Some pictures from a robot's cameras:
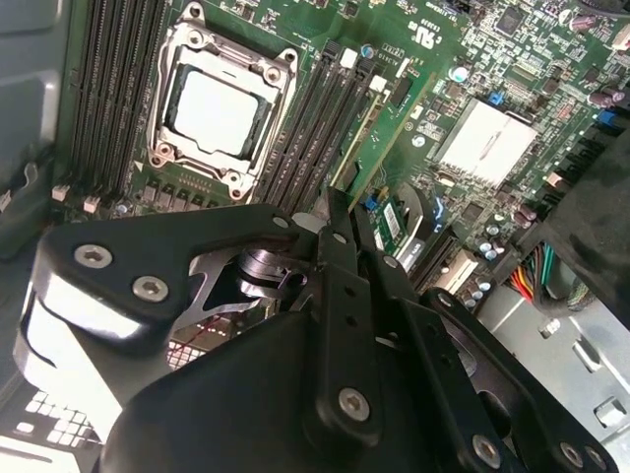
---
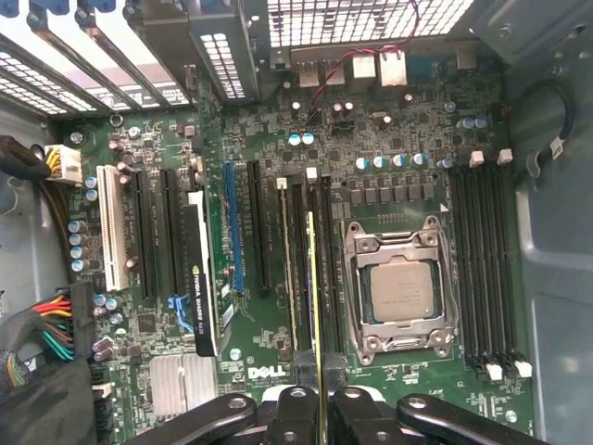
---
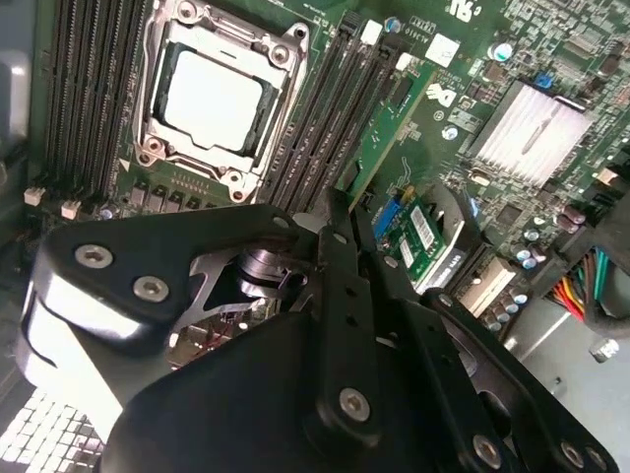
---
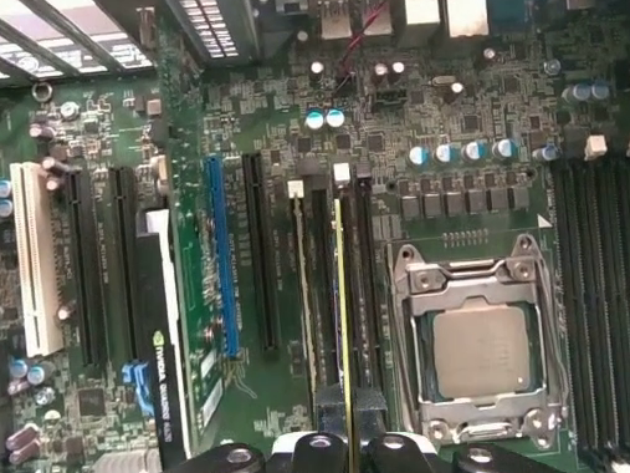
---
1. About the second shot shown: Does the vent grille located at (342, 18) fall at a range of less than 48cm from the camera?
yes
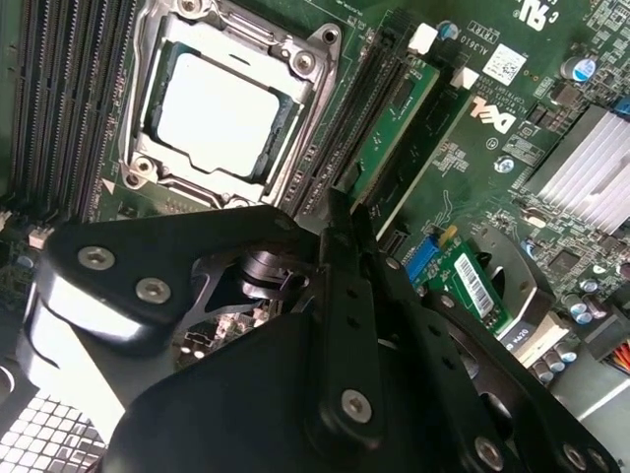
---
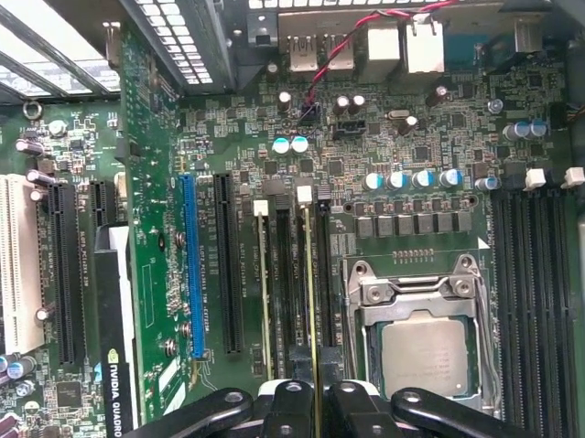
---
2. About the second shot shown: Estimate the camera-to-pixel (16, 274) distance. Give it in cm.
21.6cm
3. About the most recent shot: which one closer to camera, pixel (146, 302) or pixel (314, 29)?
pixel (146, 302)
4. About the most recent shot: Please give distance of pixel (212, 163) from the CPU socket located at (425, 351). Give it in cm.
14.5cm
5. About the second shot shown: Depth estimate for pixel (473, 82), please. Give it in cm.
26.6cm
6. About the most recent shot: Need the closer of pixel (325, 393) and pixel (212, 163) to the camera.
pixel (325, 393)
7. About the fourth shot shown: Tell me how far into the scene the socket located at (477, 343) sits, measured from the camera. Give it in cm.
22.6cm
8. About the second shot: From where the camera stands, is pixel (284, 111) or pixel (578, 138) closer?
pixel (578, 138)
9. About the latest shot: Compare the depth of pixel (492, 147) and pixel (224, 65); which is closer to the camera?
pixel (224, 65)
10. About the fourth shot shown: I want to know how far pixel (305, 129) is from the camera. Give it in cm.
23.0cm
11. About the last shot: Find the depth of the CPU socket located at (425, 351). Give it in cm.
18.2cm
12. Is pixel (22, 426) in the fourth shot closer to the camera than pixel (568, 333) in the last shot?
no
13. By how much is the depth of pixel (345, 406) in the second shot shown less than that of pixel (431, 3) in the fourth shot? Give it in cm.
9.1cm
